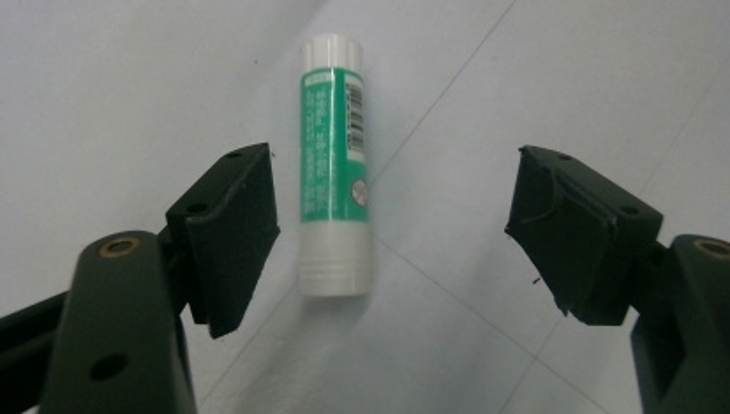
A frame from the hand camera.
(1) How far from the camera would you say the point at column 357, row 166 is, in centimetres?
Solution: 13.5 centimetres, roughly.
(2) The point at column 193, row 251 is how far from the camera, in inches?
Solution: I'd estimate 3.0 inches.
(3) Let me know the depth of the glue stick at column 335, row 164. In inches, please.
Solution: About 5.2 inches.
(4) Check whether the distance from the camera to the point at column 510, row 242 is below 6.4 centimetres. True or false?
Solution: False
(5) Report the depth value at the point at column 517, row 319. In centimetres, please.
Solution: Approximately 14.9 centimetres.
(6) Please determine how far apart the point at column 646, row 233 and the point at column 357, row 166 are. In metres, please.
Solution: About 0.087 metres.
